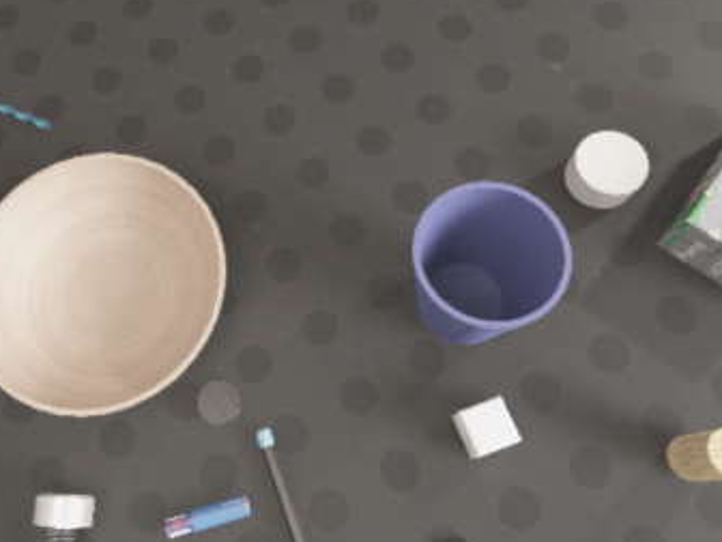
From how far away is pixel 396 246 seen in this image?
45.4 centimetres

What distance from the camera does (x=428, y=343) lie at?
0.438m

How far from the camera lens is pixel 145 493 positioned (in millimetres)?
410

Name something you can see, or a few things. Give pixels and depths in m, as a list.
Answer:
- pencil [291, 515]: 0.403 m
- coin [218, 403]: 0.423 m
- bowl [93, 284]: 0.437 m
- cup [488, 261]: 0.435 m
- block [486, 426]: 0.404 m
- bolt [63, 534]: 0.382 m

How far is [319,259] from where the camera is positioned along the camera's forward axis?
0.450m

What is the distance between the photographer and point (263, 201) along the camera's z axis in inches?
18.10

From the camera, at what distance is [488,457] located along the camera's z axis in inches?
16.64
